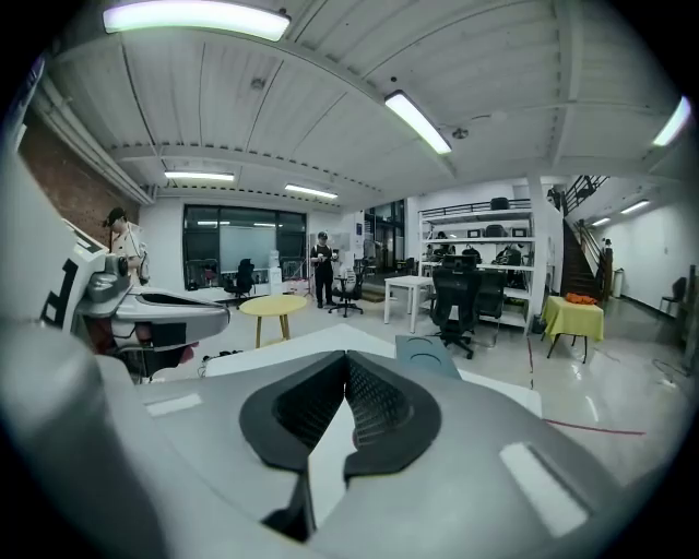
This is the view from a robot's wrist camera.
**Find a sleeve and give the pixel.**
427,355

**For this image, is the camera closer to the surface at 343,228 or not, when compared with the surface at 289,131?**
No

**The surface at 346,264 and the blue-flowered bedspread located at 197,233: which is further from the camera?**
I don't see any blue-flowered bedspread in this image.

